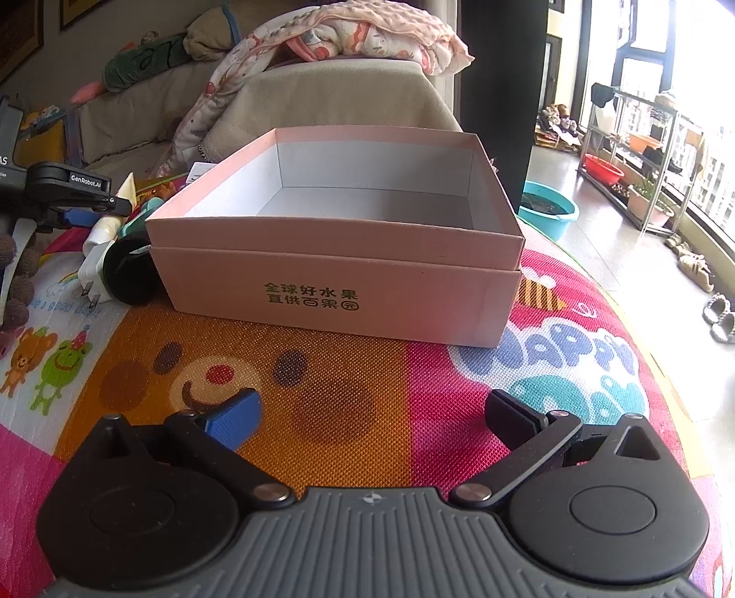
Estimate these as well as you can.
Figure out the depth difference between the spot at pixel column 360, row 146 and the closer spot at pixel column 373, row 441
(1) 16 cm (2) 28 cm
(1)
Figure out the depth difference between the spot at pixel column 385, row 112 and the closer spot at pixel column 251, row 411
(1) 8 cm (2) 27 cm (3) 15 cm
(2)
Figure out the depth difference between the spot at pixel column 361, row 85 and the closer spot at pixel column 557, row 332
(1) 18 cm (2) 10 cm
(1)
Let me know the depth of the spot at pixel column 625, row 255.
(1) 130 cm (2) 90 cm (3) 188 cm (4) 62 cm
(1)
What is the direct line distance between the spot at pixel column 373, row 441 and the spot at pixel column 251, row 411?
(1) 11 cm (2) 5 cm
(2)
